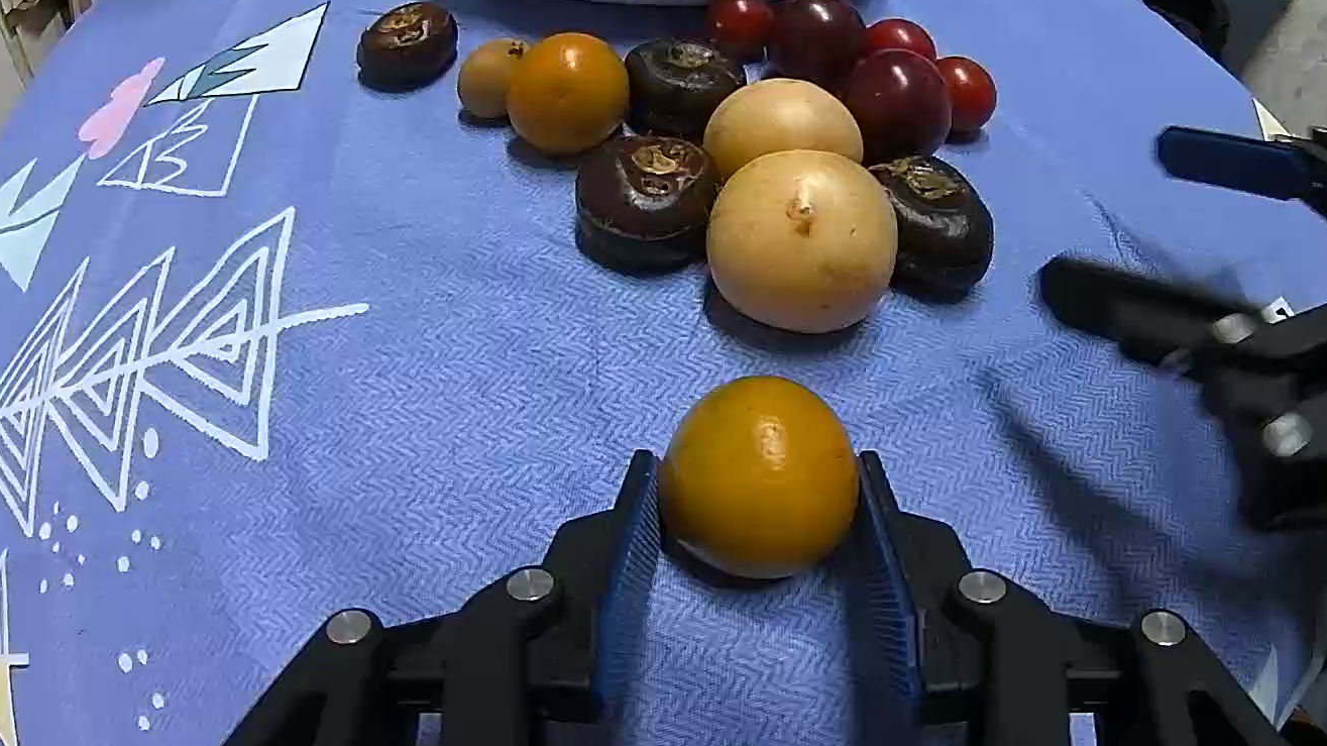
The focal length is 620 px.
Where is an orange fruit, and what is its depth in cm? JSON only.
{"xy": [755, 478], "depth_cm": 9.7}
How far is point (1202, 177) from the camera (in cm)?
17.0
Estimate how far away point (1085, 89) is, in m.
0.278
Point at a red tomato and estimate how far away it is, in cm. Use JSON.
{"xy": [968, 87], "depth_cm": 21.0}
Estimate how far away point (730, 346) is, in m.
0.151
